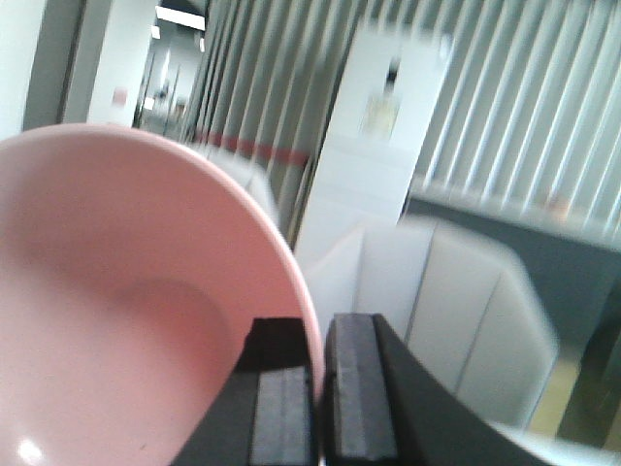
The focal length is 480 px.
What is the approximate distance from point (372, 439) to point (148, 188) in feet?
0.298

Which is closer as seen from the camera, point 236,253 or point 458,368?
point 236,253

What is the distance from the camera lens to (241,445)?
7.2 cm

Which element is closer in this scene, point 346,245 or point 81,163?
point 81,163

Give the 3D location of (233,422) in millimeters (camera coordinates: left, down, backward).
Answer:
(12, 32, -76)

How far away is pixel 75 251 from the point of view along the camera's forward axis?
0.151 m

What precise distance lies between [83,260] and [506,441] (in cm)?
13.2

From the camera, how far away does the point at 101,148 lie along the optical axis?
0.121 m

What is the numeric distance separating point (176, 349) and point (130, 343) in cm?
1.5

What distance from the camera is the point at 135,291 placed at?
0.524 ft

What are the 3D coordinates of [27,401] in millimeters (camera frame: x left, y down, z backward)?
(84, 54, -144)

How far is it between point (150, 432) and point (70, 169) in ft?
0.269

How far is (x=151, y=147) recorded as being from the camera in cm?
11.8

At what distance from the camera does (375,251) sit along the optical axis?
1.013 meters

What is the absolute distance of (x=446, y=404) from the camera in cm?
7.8

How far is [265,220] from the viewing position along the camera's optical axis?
116mm

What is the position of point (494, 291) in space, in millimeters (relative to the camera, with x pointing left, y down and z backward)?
(-370, 139, -953)

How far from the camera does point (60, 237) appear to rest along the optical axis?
0.147m

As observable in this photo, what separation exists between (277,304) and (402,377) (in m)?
0.057

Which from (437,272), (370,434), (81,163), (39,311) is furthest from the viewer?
(437,272)

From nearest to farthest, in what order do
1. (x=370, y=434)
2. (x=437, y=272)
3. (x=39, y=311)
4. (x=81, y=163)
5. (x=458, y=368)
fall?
(x=370, y=434)
(x=81, y=163)
(x=39, y=311)
(x=458, y=368)
(x=437, y=272)
